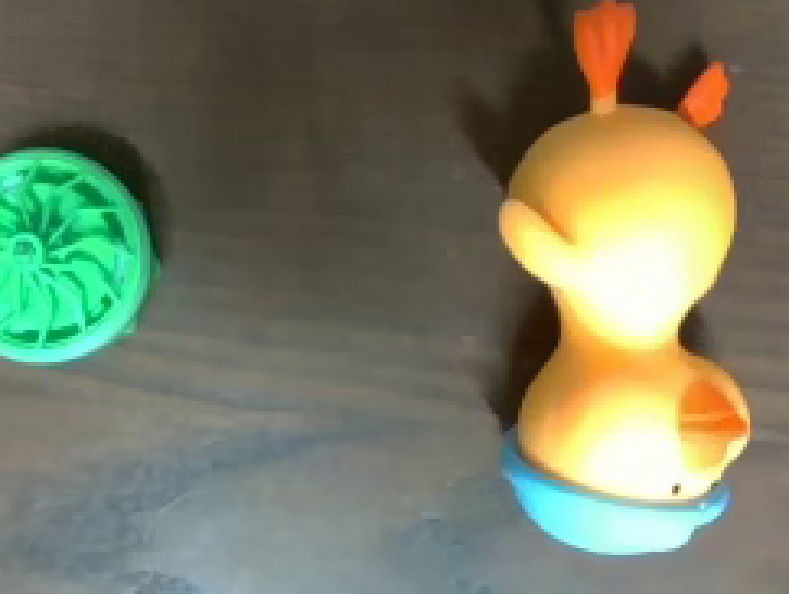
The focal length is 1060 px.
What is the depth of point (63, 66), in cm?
28.0
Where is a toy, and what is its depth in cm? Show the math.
Location: (627, 435)
Edges: (619, 4), (627, 552)
Size in the image = √((627 - 619)² + (552 - 4)²) = 548 px
True size ≈ 12.3 cm
Distance = focal length × true size / size in the image = 1060 × 12.3 / 548 = 23.8 cm
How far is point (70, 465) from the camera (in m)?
0.281
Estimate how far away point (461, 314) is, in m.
0.281
